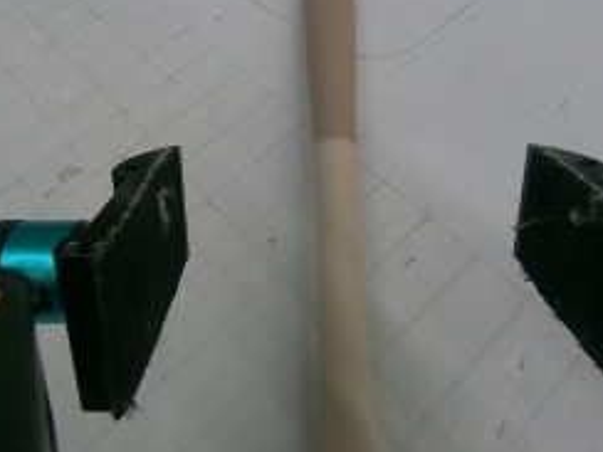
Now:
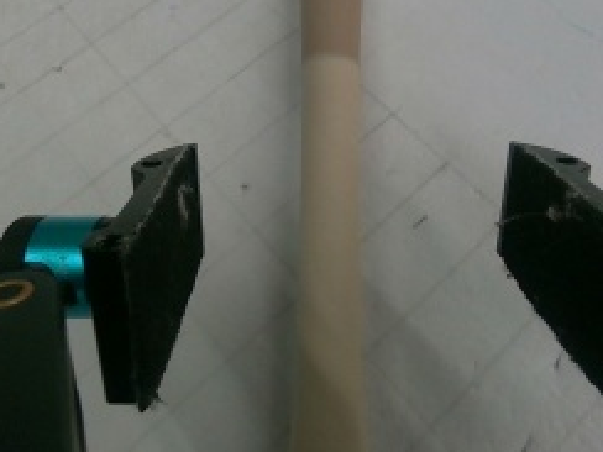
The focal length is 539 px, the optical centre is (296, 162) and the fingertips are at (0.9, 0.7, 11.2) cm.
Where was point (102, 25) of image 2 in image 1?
[156, 123]
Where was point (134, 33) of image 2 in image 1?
[181, 127]
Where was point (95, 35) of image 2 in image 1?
[150, 130]
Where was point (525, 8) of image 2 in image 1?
[482, 98]
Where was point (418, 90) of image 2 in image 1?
[403, 162]
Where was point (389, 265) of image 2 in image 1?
[385, 295]
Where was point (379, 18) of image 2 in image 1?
[370, 109]
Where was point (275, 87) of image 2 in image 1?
[292, 164]
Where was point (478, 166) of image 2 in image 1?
[452, 218]
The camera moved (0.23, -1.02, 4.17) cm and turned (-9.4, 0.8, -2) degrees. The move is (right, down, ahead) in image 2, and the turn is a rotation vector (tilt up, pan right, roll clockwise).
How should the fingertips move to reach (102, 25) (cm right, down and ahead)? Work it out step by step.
In image 1: (156, 123)
Lens distortion: small
Corrected for the turn = (156, 123) rotated by (9.4, -0.8, 2) degrees = (147, 27)
Shift in x = 147 - 102 = 45 px
Pixels from centre = 147 - 296 = -149 px
Depth = (focal length * move right - pixels from centre * move ahead) / shift = (539 * 0.23 - (-149) * 4.17) / 45 = (123.97 - (-621.33)) / 45 = 745.3 / 45 = 16.6 cm
Right of the camera = (x - centre x) * depth / focal length = (102 - 296) * 16.6 / 539 = -6.0 cm
Down from the camera = (y - centre y) * depth / focal length = (25 - 162) * 16.6 / 539 = -4.2 cm
From the fingertips = (right, down, depth) - fingertips = (-6.0, -4.2, 16.6) - (0.9, 0.7, 11.2) = (-6.9, -4.9, 5.4) cm
Is that point where the fingertips would close? no
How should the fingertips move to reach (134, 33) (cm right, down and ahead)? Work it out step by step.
In image 1: (181, 127)
Lens distortion: small
Corrected for the turn = (181, 127) rotated by (9.4, -0.8, 2) degrees = (173, 32)
Shift in x = 173 - 134 = 39 px
Pixels from centre = 173 - 296 = -123 px
Depth = (focal length * move right - pixels from centre * move ahead) / shift = (539 * 0.23 - (-123) * 4.17) / 39 = (123.97 - (-512.91)) / 39 = 636.88 / 39 = 16.3 cm
Right of the camera = (x - centre x) * depth / focal length = (134 - 296) * 16.3 / 539 = -4.9 cm
Down from the camera = (y - centre y) * depth / focal length = (33 - 162) * 16.3 / 539 = -3.9 cm
From the fingertips = (right, down, depth) - fingertips = (-4.9, -3.9, 16.3) - (0.9, 0.7, 11.2) = (-5.8, -4.6, 5.1) cm
Is that point where the fingertips would close? no
